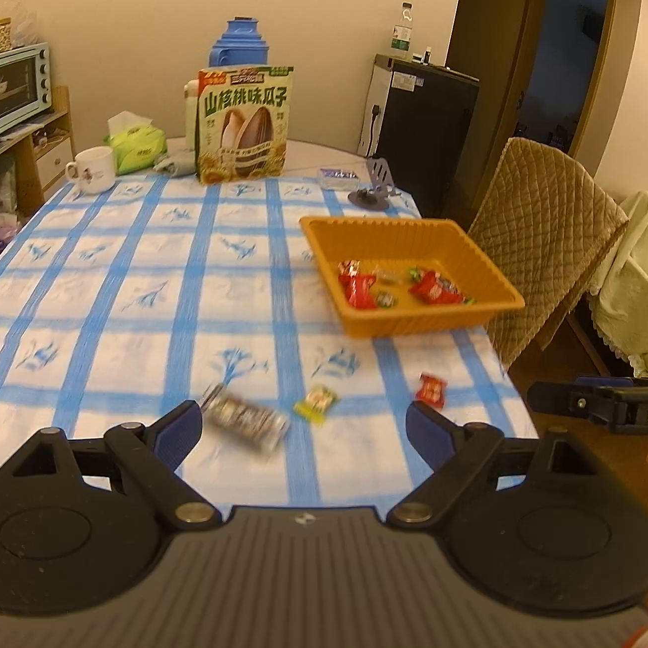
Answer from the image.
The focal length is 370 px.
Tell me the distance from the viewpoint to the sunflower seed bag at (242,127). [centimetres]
Its depth is about 67.4 cm.
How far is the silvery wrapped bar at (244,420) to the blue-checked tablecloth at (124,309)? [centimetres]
It comes to 23.4 cm.
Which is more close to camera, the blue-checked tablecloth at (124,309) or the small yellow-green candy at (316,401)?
The small yellow-green candy sits closer.
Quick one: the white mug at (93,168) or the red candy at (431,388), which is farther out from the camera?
The white mug, it's more distant.
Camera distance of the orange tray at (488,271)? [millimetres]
That's 513 mm.
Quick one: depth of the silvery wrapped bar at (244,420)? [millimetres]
Somewhere near 331 mm.
